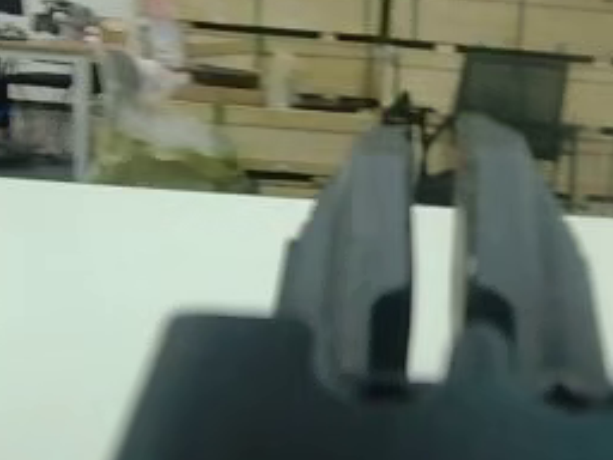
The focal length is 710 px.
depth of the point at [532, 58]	240.5 cm
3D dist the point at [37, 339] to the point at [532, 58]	231.8 cm
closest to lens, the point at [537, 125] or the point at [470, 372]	the point at [470, 372]
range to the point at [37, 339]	39.1 cm
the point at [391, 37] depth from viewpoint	274.8 cm
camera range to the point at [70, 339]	39.1 cm
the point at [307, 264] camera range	8.2 cm
